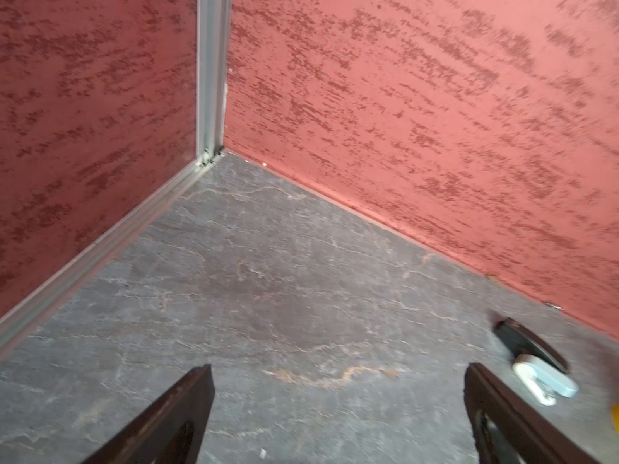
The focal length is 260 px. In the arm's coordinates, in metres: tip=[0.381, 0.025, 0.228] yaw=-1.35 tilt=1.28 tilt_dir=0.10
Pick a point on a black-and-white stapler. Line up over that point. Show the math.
Black-and-white stapler: at (538, 369)
Going straight down, the gripper lands at: (247, 456)
Error right in the image ~ 0.398 m
Error up in the image ~ 0.106 m
Image right, in the arm's axes = (cos(yaw), sin(yaw)) = (cos(-1.35), sin(-1.35)) = (0.219, -0.976)
Image up, in the arm's axes = (-sin(yaw), cos(yaw)) = (0.976, 0.219)
Move = error right * image right + error up * image up = 0.398 * (0.219, -0.976) + 0.106 * (0.976, 0.219) = (0.191, -0.365) m
New position = tip + move = (0.381, 0.025) + (0.191, -0.365) = (0.572, -0.340) m
Length of the move = sqrt(0.191**2 + (-0.365)**2) = 0.412 m
Lined up before the move (within 0.02 m)? 0.412 >= 0.02, so no
